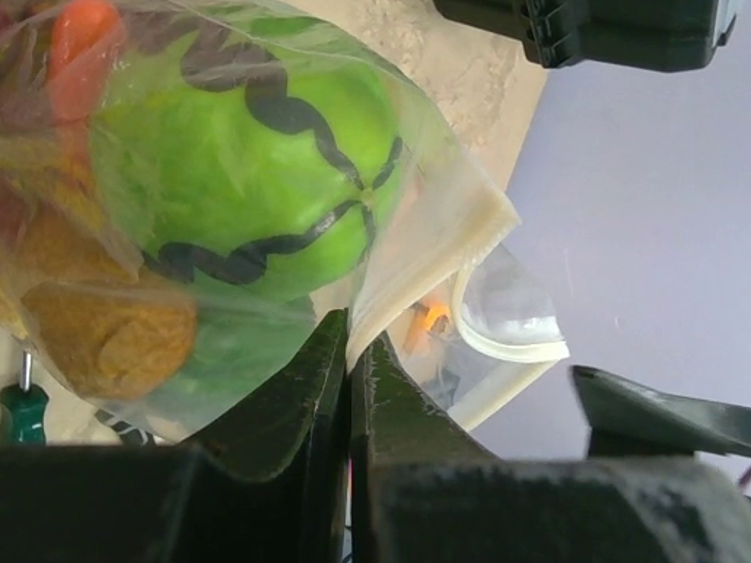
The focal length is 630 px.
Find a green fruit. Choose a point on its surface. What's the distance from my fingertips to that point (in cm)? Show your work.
Where the fingertips would meet: at (356, 323), depth ≈ 14.8 cm
Green fruit: at (248, 149), depth ≈ 14.6 cm
Ahead = object depth - fingertip depth = 14.6 - 14.8 = -0.2 cm
Right of the fingertips ≈ -2.5 cm
Down from the fingertips ≈ -4.0 cm
Straight-line distance = sqrt(ahead^2 + right^2 + down^2) = sqrt((-0.2)^2 + (-2.5)^2 + (-4.0)^2) = 4.7 cm
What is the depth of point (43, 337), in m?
0.19
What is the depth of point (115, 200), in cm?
16.7
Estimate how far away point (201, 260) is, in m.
0.16
